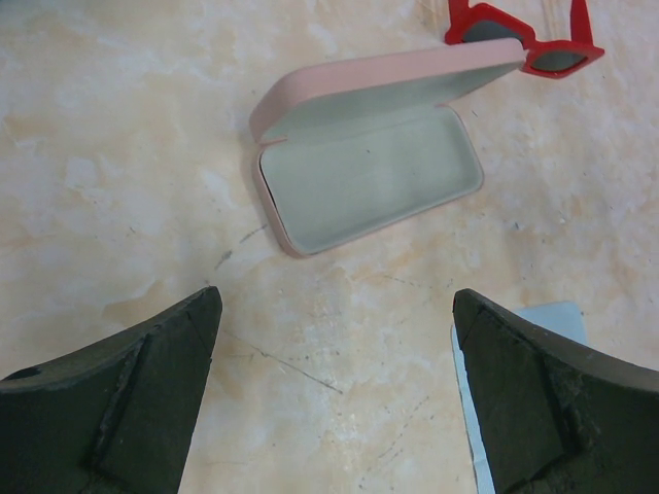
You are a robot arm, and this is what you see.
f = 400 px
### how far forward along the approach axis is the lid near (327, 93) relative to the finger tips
It's 0.08 m.

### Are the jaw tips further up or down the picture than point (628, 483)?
The jaw tips are further up in the picture.

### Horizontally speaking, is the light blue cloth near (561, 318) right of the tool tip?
yes

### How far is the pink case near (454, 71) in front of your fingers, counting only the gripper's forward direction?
Roughly 0.12 m ahead of the tips.

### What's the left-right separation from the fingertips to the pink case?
Maybe 0.06 m to the right.

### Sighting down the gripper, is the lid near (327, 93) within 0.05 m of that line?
yes

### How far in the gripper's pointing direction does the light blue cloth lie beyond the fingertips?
Close to 0.08 m.

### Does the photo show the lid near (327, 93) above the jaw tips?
Yes.

